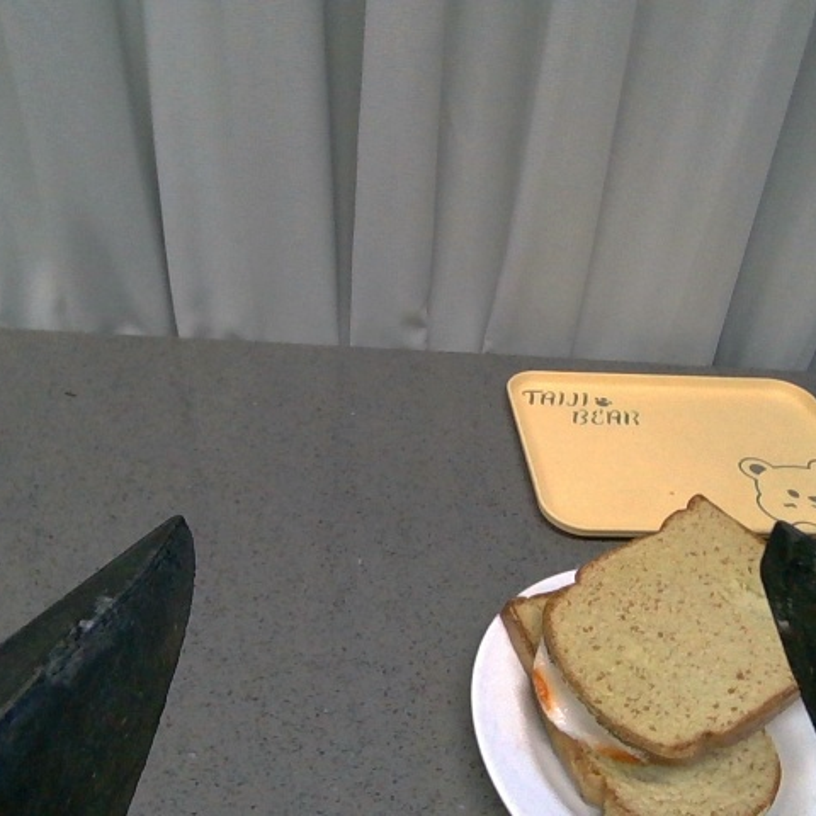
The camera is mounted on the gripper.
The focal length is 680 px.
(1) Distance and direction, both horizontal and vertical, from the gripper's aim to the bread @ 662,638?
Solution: 120 mm to the right, then 200 mm down.
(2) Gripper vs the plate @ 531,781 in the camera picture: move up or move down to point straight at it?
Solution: Down.
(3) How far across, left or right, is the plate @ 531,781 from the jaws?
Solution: 49 mm to the right.
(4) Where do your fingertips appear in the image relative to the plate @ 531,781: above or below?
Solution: Above.
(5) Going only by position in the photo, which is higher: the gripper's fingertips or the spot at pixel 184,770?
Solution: The gripper's fingertips.
